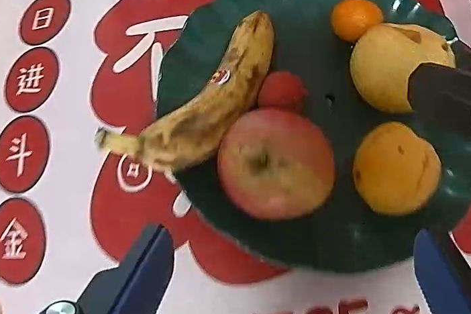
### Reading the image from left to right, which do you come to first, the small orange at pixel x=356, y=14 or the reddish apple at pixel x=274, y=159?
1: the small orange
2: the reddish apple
2

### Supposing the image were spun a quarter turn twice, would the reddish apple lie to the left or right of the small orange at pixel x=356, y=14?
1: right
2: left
1

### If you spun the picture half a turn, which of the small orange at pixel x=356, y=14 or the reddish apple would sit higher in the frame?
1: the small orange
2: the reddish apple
2

